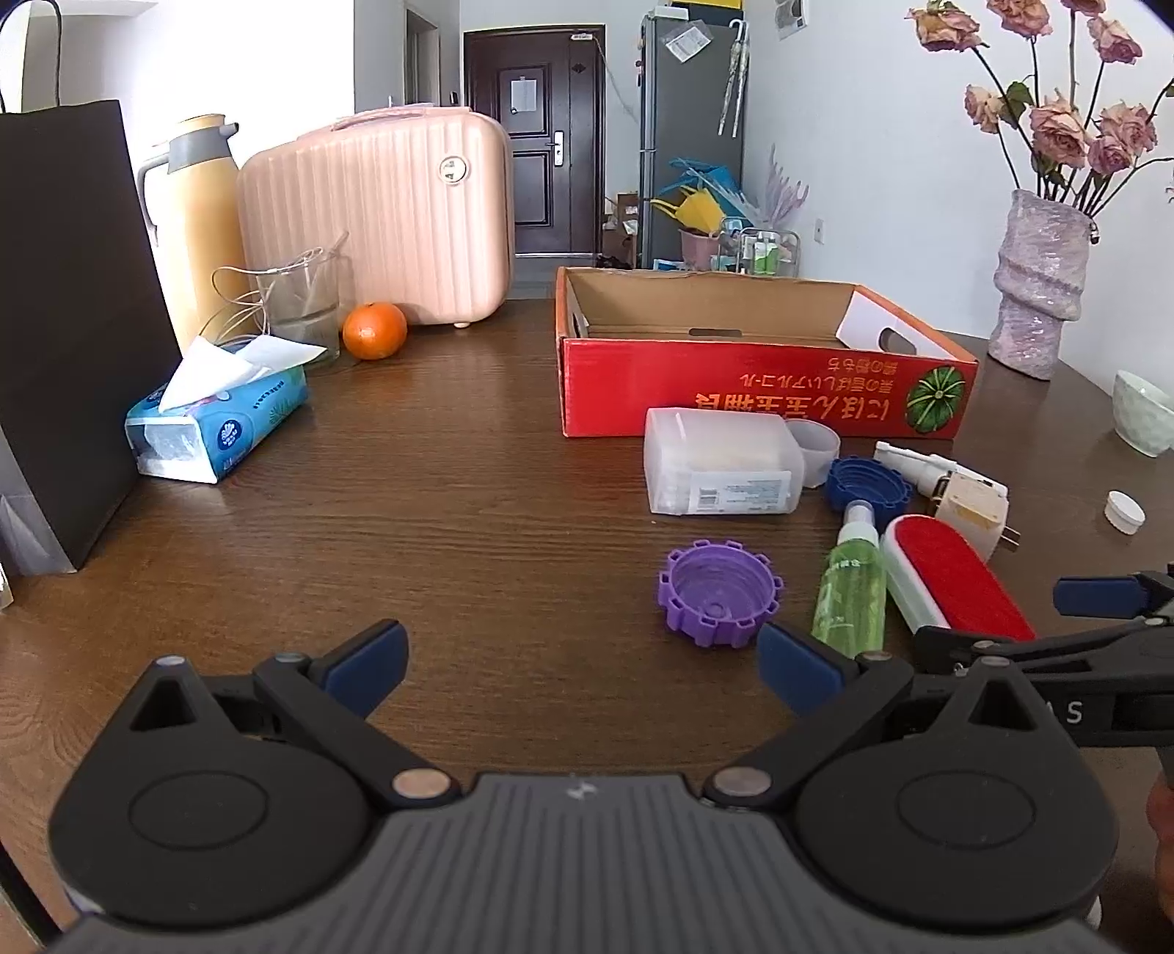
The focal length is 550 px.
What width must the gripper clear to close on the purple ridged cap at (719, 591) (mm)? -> Looks like 53 mm.
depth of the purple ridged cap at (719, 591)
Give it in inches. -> That's 9.4 in.
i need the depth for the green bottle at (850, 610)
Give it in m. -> I'd estimate 0.206 m.
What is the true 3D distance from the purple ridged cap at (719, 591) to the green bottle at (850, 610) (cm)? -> About 6.0 cm apart.
